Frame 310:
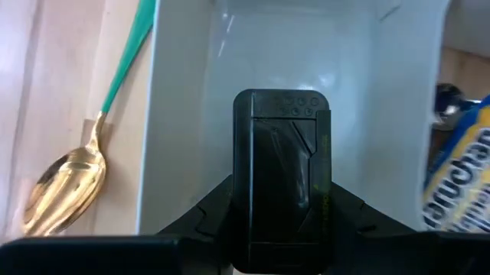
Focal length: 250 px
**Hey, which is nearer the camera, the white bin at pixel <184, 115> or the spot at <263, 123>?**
spot at <263, 123>

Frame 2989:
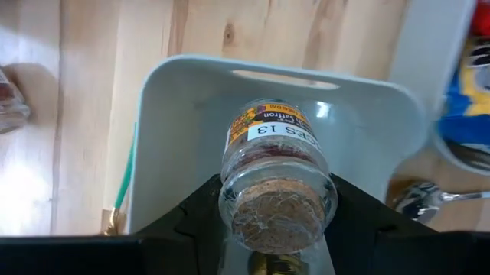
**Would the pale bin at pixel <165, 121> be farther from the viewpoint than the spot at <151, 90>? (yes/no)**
yes

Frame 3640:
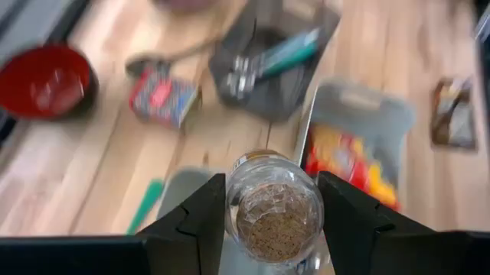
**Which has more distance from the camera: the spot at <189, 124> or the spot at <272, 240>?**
spot at <189, 124>

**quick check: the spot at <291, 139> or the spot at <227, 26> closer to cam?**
spot at <291, 139>

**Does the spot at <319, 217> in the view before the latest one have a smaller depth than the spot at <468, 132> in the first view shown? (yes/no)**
yes

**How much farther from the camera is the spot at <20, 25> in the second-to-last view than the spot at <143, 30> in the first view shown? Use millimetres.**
28

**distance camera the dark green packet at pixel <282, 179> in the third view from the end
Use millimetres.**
74

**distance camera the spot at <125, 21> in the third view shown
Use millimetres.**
431

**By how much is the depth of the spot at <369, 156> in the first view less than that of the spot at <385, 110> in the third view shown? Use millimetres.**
175

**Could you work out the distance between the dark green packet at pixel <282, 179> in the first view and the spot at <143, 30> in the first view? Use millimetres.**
165

